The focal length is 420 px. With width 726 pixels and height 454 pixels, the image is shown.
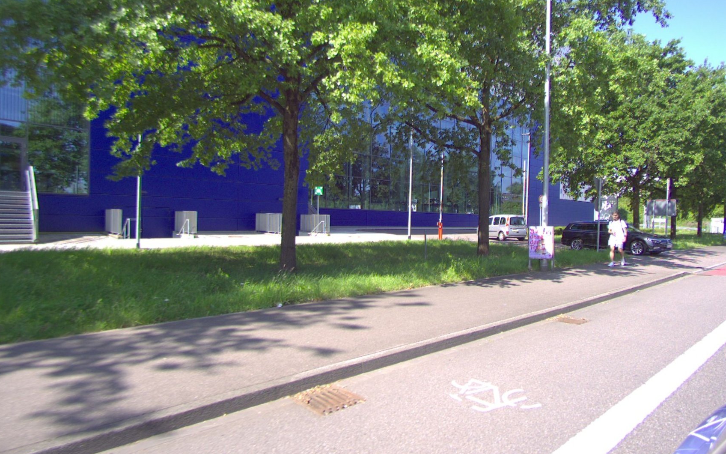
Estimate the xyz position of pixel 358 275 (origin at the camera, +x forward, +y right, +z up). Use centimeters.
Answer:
(929, -9, -102)

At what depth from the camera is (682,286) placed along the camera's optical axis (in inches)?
412

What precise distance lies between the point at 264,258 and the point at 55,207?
1213 centimetres

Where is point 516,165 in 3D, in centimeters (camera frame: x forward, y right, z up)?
(1580, 572, 219)

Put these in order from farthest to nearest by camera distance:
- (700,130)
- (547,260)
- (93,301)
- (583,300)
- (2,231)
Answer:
(700,130) > (2,231) > (547,260) > (583,300) > (93,301)

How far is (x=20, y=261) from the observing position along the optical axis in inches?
367

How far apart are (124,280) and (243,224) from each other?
59.5 ft

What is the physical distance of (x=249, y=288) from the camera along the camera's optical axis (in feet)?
23.7

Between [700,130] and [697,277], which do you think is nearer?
[697,277]

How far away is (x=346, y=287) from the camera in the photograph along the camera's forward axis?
7.70 meters

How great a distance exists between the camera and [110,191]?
2065 centimetres

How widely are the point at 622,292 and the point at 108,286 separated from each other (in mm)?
10140

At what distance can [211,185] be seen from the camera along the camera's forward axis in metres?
23.9

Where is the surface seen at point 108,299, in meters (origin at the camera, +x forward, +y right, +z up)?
(5.88, -3.52, -0.96)

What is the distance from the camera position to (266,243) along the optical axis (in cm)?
1724

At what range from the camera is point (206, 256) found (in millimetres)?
13363

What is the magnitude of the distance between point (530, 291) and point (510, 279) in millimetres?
1353

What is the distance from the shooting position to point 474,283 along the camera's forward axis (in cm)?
930

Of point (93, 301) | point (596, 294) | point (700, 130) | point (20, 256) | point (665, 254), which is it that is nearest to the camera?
point (93, 301)

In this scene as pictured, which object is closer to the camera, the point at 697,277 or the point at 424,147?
the point at 697,277

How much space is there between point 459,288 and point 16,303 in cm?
706

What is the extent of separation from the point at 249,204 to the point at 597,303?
20.7 meters

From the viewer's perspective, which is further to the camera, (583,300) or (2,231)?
(2,231)
